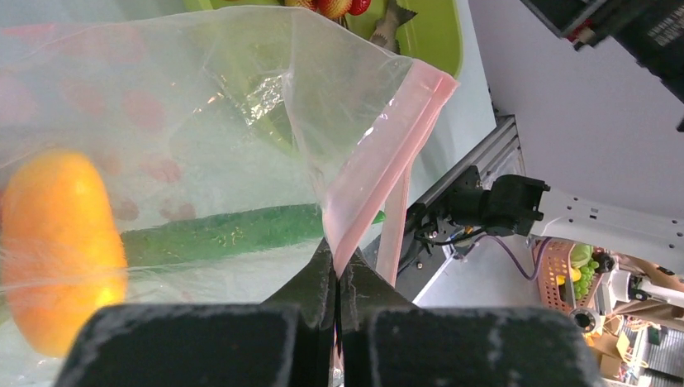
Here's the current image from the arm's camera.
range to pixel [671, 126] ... 607 millimetres
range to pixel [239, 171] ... 353 millimetres
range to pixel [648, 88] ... 602 millimetres
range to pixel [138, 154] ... 300 millimetres
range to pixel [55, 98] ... 265 millimetres
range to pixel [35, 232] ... 231 millimetres
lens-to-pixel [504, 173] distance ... 767 millimetres
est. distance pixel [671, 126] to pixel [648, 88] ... 78 millimetres
